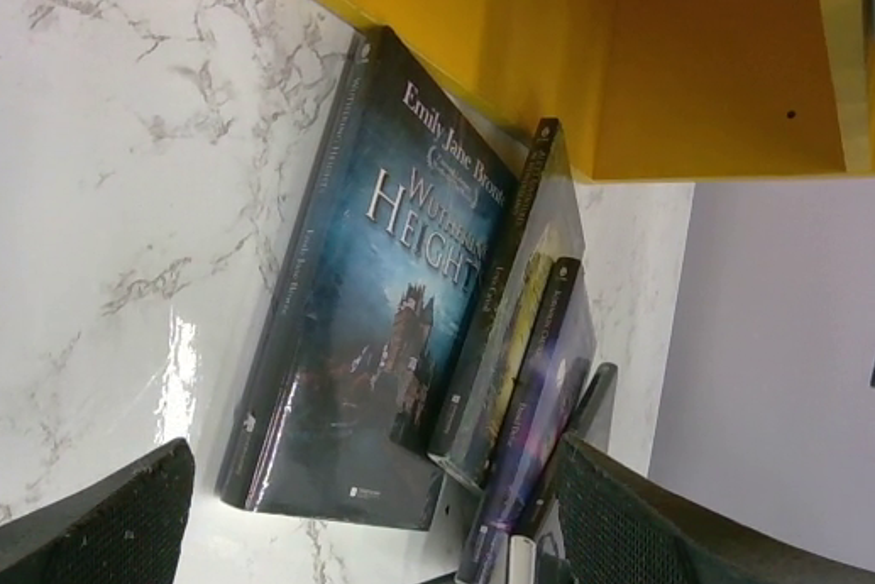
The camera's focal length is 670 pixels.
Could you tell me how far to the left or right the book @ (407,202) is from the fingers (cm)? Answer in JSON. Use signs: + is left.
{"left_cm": -1.7}

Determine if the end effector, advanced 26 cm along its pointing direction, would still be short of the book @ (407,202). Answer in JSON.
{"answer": false}

